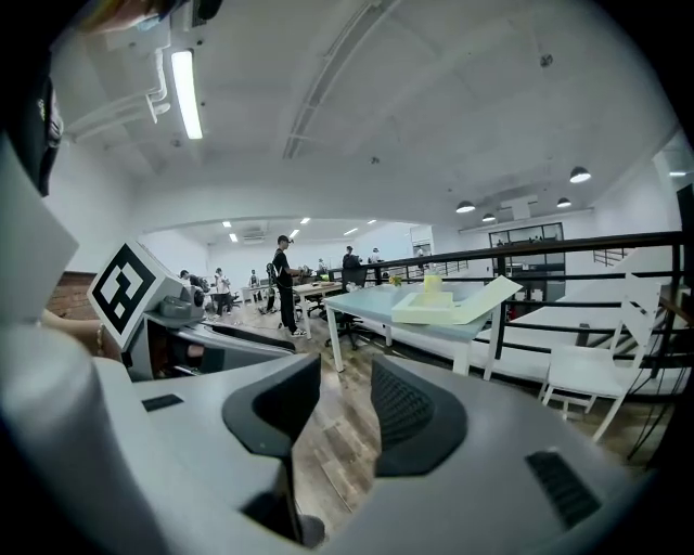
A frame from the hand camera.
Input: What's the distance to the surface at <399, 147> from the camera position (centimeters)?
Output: 299.9 centimeters
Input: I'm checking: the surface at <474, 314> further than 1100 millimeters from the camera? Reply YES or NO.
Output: NO
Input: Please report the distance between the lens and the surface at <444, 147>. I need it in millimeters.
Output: 2862 millimeters
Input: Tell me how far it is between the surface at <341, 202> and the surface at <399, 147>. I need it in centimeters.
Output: 182.8 centimeters
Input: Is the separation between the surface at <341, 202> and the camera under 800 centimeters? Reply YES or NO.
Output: YES
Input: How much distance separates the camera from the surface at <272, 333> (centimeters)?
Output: 278.5 centimeters
